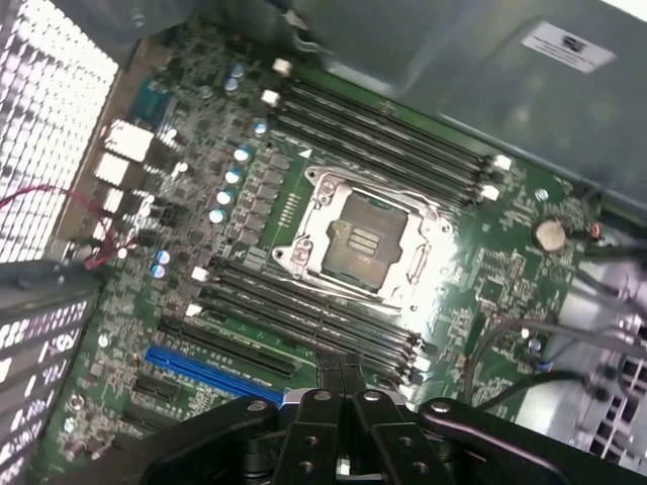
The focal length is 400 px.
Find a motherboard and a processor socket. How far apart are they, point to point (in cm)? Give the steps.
Motherboard: at (308, 217), depth ≈ 25.4 cm
Processor socket: at (367, 237), depth ≈ 25.7 cm
Offset in the image plane ≈ 4.0 cm
Depth offset = 25.7 - 25.4 = 0.3 cm
Total distance = sqrt(offset in the image plane^2 + depth offset^2) = sqrt(4.0^2 + 0.3^2) = 4.0 cm
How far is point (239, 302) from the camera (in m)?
0.25
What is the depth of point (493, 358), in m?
0.27
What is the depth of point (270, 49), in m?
0.25
